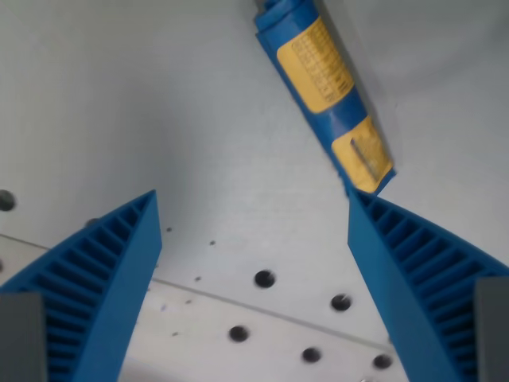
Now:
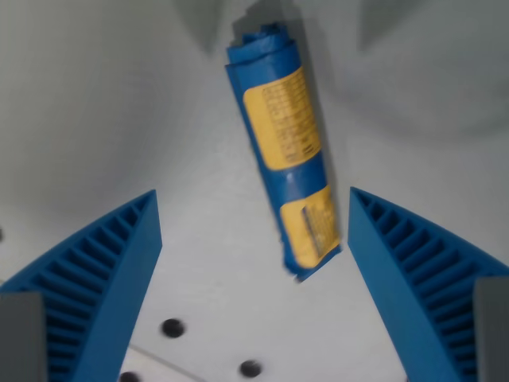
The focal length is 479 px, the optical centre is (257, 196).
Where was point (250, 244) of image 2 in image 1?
[313, 188]
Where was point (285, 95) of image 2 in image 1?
[312, 44]
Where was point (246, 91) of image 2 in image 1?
[277, 51]
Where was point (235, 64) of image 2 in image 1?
[263, 30]
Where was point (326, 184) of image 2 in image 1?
[367, 114]
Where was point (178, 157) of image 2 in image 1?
[234, 126]
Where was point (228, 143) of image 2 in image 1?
[273, 103]
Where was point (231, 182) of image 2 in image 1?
[283, 137]
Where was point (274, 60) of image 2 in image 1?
[295, 16]
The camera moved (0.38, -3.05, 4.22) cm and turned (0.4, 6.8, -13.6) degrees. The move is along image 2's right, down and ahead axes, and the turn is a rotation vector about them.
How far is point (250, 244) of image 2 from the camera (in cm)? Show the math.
In image 1: (313, 188)
Lens distortion: small
Corrected for the turn = (313, 188) rotated by (-0.4, -6.8, 13.6) degrees = (256, 198)
Shift in y = 198 - 244 = -46 px
Pixels from centre = 198 - 196 = 2 px
Depth = (focal length * move down - pixels from centre * move ahead) / shift = (479 * (-3.05) - 2 * 4.22) / (-46) = (-1460.95 - 8.44) / (-46) = -1469.39 / (-46) = 31.9 cm
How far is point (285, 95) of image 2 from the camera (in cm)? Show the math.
In image 1: (312, 44)
Lens distortion: small
Corrected for the turn = (312, 44) rotated by (-0.4, -6.8, 13.6) degrees = (289, 60)
Shift in y = 60 - 95 = -35 px
Pixels from centre = 60 - 196 = -136 px
Depth = (focal length * move down - pixels from centre * move ahead) / shift = (479 * (-3.05) - (-136) * 4.22) / (-35) = (-1460.95 - (-573.92)) / (-35) = -887.03 / (-35) = 25.3 cm
